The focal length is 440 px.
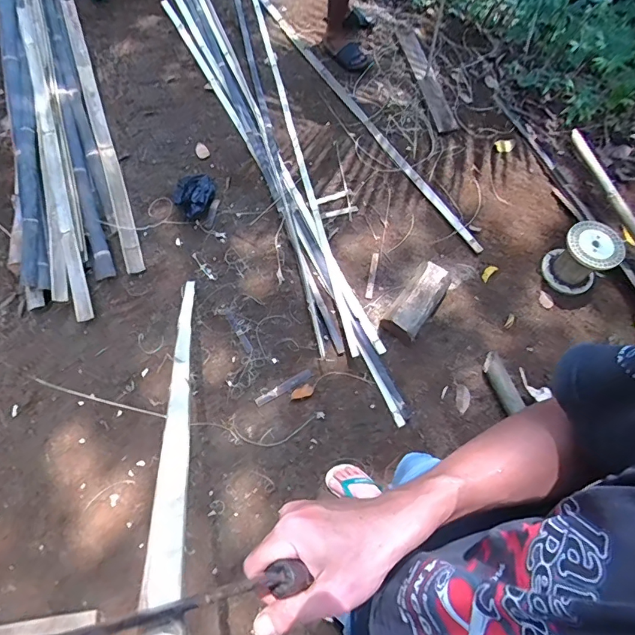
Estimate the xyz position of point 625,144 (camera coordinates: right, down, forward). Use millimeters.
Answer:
(1282, -723, 1832)

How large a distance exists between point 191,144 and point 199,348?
3.226ft

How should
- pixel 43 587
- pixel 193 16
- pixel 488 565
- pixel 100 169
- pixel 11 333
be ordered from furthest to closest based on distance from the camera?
pixel 193 16 > pixel 100 169 > pixel 11 333 > pixel 43 587 > pixel 488 565

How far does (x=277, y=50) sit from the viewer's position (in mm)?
2231

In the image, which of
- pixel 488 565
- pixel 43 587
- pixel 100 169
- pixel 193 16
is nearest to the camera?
pixel 488 565

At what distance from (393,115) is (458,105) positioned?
1.076 feet

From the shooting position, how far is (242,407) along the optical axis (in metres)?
1.511

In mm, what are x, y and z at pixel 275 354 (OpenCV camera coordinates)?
(-150, 133, 1585)

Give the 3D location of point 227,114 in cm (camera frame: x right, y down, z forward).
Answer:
(-41.5, -94.0, 203.8)

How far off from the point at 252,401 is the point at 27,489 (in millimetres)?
782

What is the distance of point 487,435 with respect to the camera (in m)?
0.407

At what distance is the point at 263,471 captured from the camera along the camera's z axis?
1.440 metres

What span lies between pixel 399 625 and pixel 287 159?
1845 mm

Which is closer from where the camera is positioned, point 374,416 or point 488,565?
point 488,565

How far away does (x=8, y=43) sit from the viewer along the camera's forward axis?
208.1 centimetres

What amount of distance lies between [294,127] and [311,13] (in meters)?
0.931

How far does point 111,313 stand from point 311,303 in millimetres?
758

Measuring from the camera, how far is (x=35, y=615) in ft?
4.287

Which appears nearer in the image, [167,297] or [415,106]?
[167,297]

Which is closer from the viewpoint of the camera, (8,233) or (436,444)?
(436,444)

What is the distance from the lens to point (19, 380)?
1.570m

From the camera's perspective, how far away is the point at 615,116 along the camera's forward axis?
6.307ft

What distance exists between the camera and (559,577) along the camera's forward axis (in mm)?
257
